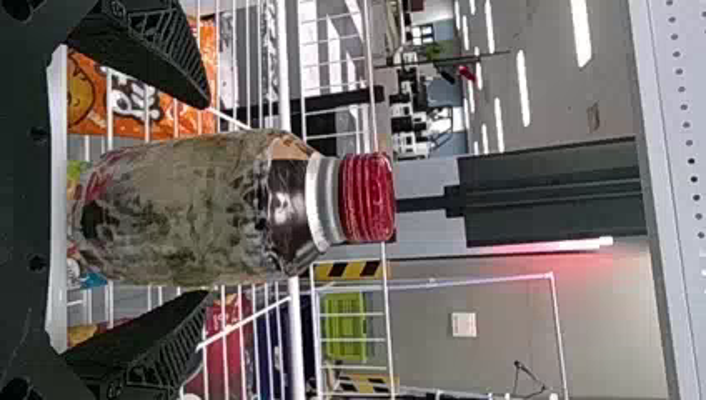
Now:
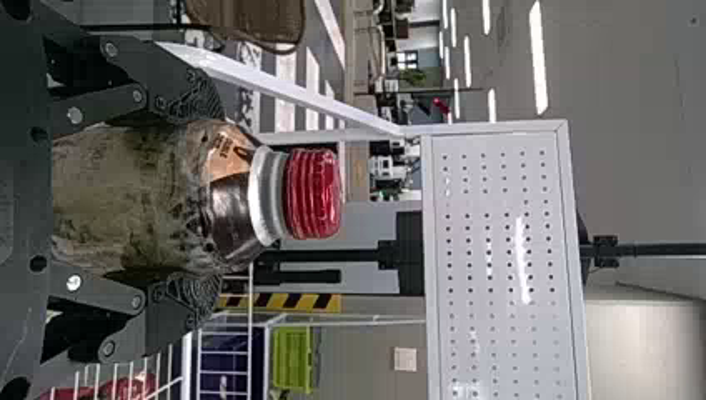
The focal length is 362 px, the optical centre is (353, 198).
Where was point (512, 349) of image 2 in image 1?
out of view
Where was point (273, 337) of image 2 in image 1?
[324, 305]
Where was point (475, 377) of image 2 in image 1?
out of view
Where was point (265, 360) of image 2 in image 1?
[316, 329]
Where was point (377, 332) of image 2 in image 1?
[433, 296]
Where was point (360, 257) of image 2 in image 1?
[425, 205]
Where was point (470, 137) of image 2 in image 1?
out of view
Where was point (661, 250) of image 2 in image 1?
out of view
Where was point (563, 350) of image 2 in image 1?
out of view
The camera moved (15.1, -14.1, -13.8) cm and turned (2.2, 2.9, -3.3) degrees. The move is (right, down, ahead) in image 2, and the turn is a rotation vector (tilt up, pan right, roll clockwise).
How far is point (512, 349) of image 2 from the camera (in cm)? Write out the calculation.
Match in image 1: out of view, so can't triangulate
Depth ≈ 45.1 cm
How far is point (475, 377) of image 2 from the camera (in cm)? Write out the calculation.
Match in image 1: out of view, so can't triangulate
Depth ≈ 45.2 cm
